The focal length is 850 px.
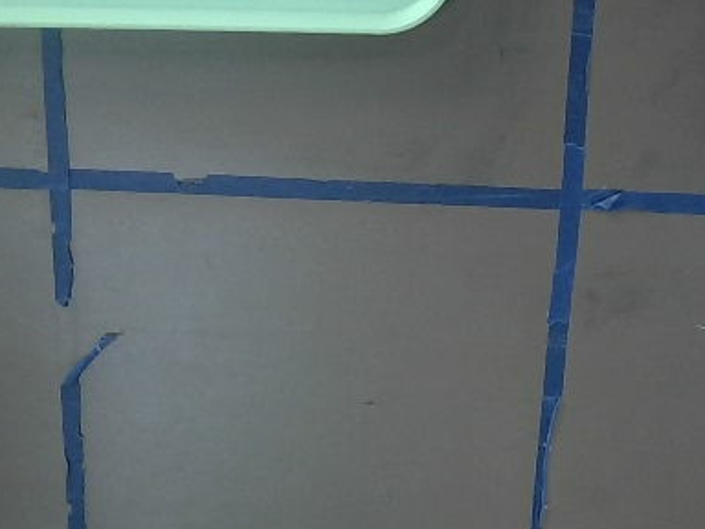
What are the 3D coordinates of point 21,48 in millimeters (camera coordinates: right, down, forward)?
(-152, -100, 407)

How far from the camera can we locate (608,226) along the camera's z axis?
15.96 inches

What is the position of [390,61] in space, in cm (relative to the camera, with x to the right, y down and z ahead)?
(1.8, -9.4, 39.4)

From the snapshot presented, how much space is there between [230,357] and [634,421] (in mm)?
210

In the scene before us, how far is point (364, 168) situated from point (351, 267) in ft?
0.163

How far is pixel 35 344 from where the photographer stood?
0.447 metres

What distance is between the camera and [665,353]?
420 mm

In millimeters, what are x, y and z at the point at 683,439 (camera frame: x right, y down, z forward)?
(172, 92, 432)

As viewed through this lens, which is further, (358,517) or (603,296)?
(358,517)

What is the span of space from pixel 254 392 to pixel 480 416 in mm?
117

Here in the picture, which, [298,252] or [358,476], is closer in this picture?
[298,252]

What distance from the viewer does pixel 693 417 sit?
428 millimetres

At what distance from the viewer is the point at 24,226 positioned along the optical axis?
1.411 ft

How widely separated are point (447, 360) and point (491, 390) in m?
0.028

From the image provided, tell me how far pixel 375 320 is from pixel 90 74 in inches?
6.99

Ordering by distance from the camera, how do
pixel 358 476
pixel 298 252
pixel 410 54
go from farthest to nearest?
pixel 358 476, pixel 298 252, pixel 410 54

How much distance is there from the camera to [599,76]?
1.270ft

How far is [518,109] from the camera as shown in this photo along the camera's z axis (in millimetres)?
394

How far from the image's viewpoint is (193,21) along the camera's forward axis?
379 millimetres

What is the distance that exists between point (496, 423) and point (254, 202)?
16.7cm

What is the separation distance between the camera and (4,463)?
46.6cm

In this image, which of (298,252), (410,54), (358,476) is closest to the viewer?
(410,54)

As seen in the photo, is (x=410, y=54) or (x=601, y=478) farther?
(x=601, y=478)
